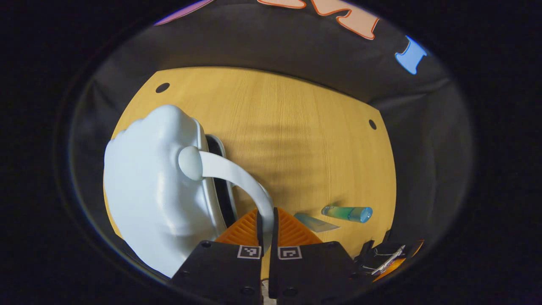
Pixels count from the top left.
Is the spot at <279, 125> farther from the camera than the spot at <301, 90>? no
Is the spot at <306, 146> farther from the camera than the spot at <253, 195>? yes
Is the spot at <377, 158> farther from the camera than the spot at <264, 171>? yes
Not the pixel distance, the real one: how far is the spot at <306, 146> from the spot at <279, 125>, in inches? 3.7 in
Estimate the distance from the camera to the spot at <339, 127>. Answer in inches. 15.8 in
